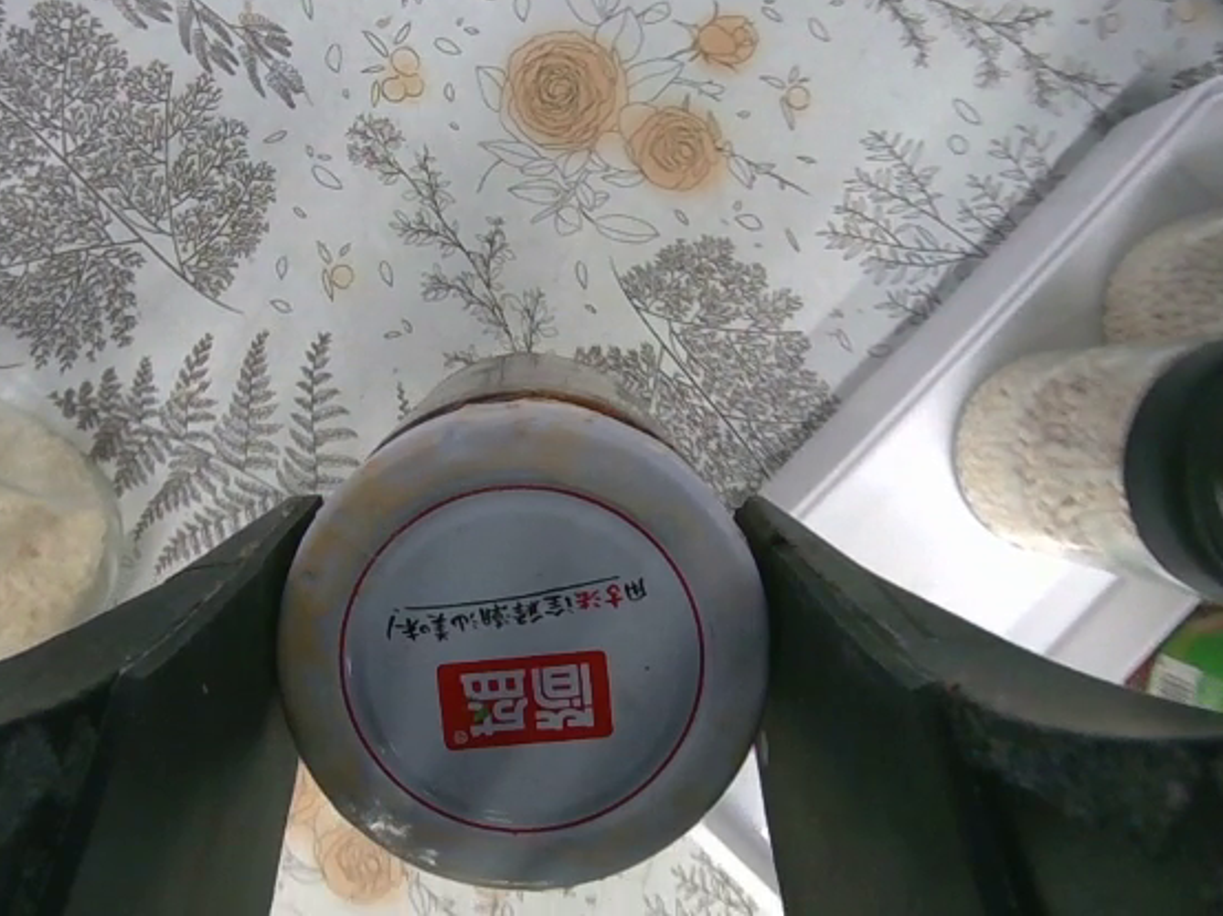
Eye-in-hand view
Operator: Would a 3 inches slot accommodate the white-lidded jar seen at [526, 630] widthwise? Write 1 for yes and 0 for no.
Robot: 1
